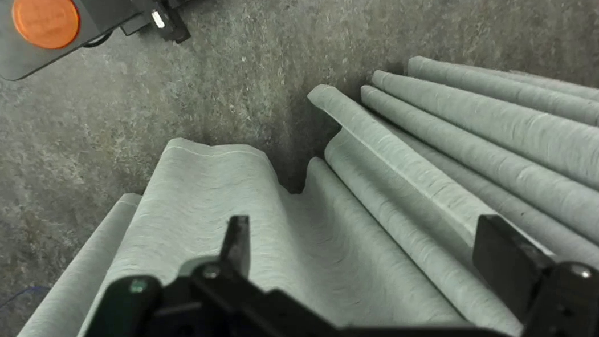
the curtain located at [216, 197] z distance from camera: 96 centimeters
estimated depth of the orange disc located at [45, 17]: 47 centimeters
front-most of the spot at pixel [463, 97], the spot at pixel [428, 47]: the spot at pixel [463, 97]
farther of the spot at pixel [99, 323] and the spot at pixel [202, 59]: the spot at pixel [202, 59]
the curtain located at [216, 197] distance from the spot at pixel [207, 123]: 56 centimeters
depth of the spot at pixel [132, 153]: 144 centimeters
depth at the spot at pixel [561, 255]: 50 centimeters
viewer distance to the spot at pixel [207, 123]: 146 centimeters
